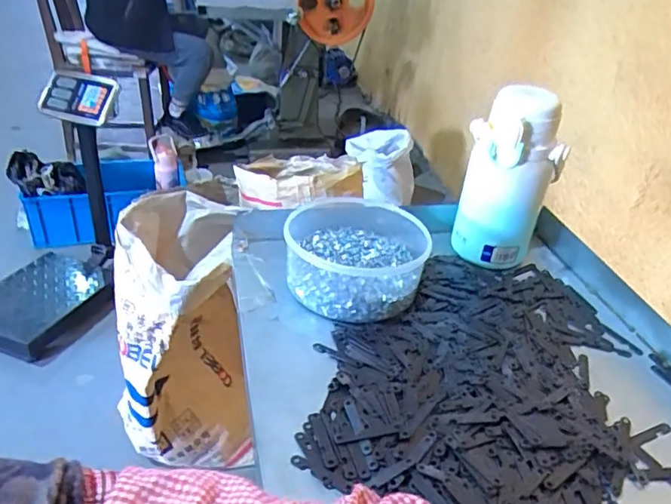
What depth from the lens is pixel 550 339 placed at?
54.6 centimetres

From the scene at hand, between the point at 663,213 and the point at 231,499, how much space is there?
150.0cm

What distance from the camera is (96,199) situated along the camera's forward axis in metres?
1.969

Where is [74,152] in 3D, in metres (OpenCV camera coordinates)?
(-1.128, -0.428, 2.394)

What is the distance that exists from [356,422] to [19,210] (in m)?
2.084

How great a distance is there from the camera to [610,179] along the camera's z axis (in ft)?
5.544

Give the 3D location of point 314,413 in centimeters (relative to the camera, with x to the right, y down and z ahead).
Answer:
(-1.7, 12.9, 44.4)

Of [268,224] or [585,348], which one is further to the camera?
[268,224]

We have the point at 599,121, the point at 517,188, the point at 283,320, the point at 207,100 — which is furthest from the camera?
the point at 207,100

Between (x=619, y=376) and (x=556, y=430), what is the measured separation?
12.6 cm

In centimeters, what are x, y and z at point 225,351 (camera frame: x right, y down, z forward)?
(-28.3, 25.8, 143.1)

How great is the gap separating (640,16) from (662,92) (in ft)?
0.757

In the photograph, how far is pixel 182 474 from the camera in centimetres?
31.2

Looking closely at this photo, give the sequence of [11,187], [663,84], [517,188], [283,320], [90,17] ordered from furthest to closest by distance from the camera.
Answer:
[90,17], [11,187], [663,84], [517,188], [283,320]

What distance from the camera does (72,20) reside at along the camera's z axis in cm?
222.1

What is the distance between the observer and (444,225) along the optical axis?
0.724 meters

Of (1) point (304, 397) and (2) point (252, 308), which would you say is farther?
(2) point (252, 308)

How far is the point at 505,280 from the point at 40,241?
2.037 metres

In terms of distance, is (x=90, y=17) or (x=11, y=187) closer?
(x=11, y=187)

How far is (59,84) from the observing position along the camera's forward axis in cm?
160.7

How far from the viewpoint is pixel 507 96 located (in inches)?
23.30

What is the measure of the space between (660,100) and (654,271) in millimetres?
448

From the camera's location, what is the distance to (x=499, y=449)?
1.352 feet
